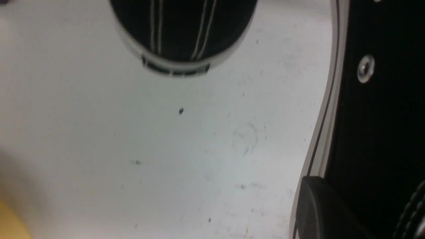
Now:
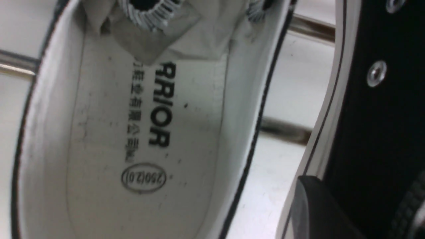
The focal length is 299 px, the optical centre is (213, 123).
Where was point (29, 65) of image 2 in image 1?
out of view
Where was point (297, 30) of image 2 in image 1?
out of view
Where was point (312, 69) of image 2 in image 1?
out of view
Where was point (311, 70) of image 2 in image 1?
out of view
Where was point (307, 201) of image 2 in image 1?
on the gripper
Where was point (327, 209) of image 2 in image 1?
on the gripper
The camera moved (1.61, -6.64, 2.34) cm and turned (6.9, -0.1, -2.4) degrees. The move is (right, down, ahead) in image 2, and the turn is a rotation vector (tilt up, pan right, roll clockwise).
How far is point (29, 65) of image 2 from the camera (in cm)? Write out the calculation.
Match in image 1: out of view, so can't triangulate
Estimated depth ≈ 21.1 cm
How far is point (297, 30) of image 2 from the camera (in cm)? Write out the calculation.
Match in image 1: out of view, so can't triangulate
Estimated depth ≈ 24.8 cm
